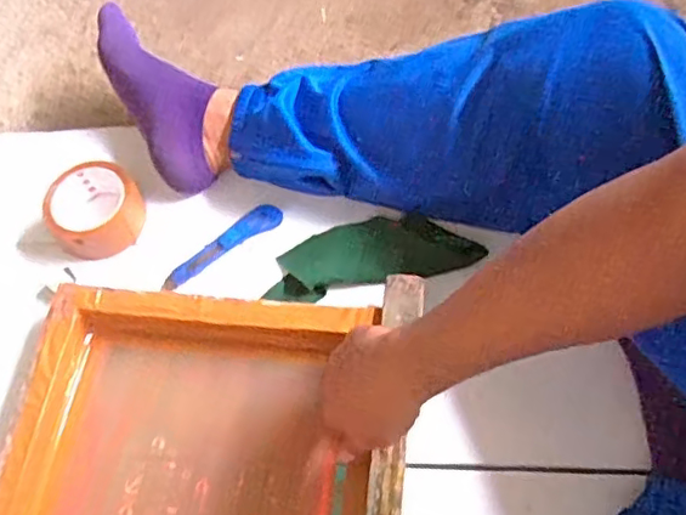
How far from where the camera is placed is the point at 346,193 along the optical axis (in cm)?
71.0

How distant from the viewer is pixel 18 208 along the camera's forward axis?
0.765 metres

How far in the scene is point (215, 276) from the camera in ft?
2.342

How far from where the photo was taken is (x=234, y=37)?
876 mm

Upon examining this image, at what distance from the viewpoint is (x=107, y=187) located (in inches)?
29.92

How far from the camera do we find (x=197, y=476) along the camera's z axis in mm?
630

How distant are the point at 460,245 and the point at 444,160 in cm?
8.8

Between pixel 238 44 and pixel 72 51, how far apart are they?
222 mm

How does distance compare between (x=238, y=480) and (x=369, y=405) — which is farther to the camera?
(x=238, y=480)

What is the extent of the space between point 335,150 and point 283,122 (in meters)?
0.062

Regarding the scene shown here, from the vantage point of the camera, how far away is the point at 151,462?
63.5 centimetres

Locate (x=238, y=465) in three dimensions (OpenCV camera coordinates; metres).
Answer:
(-0.097, 0.193, 0.630)

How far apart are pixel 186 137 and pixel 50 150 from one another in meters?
0.178

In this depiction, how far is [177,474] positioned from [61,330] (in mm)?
179

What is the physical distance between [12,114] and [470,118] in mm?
572

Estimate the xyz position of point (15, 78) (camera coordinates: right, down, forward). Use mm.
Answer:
(-417, -228, 864)

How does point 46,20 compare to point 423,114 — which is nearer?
point 423,114

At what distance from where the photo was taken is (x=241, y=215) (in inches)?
29.13

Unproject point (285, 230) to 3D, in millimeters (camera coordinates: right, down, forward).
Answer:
(-61, -29, 726)

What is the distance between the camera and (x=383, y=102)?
2.121 ft

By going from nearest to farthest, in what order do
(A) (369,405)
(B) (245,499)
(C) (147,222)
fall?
(A) (369,405), (B) (245,499), (C) (147,222)

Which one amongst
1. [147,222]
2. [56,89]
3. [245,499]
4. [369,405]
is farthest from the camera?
[56,89]

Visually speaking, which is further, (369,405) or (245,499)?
(245,499)
